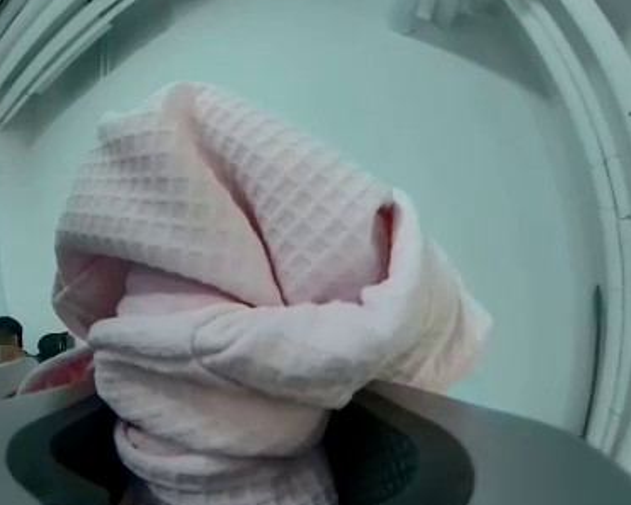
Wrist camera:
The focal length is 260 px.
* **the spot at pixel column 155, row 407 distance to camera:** 53 mm
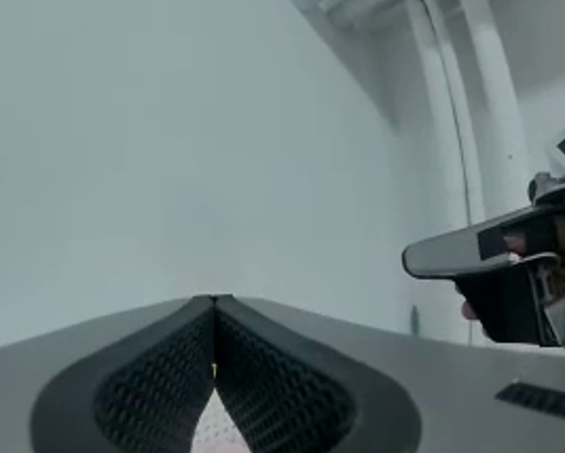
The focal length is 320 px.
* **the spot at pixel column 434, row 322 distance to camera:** 1345 mm
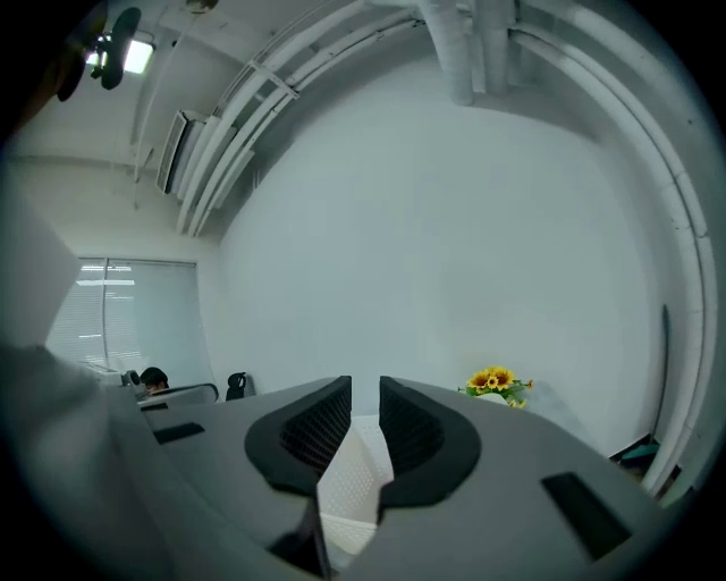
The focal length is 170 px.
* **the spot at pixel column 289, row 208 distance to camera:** 1022 mm
